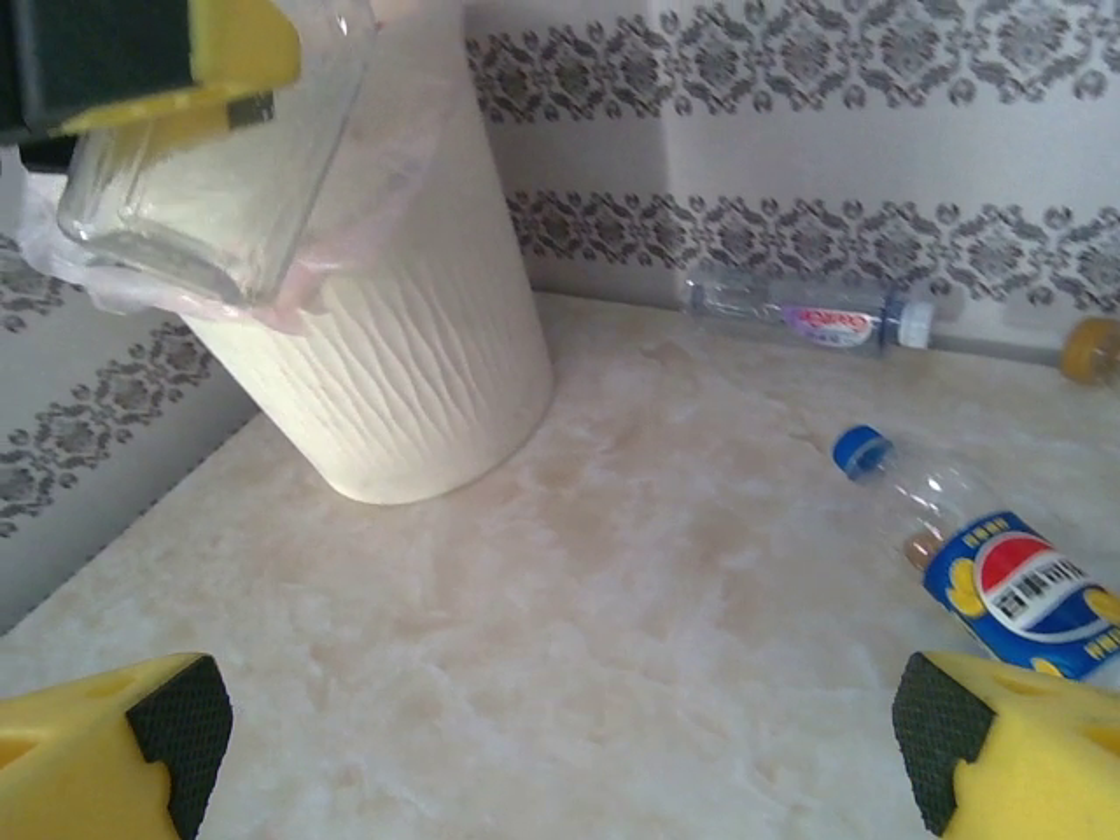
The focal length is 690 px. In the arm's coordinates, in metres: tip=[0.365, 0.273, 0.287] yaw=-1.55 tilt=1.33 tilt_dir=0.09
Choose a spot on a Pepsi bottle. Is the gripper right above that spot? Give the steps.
Pepsi bottle: pixel (1024, 595)
Spot straight below the gripper: below the picture
Gap right in the picture ≈ 0.149 m
Gap up in the picture ≈ 0.130 m
Picture right, in the arm's axes = (cos(yaw), sin(yaw)) = (cos(-1.55), sin(-1.55)) = (0.021, -1.000)
Picture up, in the arm's axes = (-sin(yaw), cos(yaw)) = (1.000, 0.021)
Move = gap right × picture right + gap up × picture up = 0.149 × (0.021, -1.000) + 0.130 × (1.000, 0.021) = (0.133, -0.146) m
Goal = tip + move = (0.365, 0.273) + (0.133, -0.146) = (0.498, 0.127) m
Distance to move = √(0.133² + (-0.146)²) = 0.197 m
Lined up (within 0.02 m)? 0.197 ≥ 0.02, so no
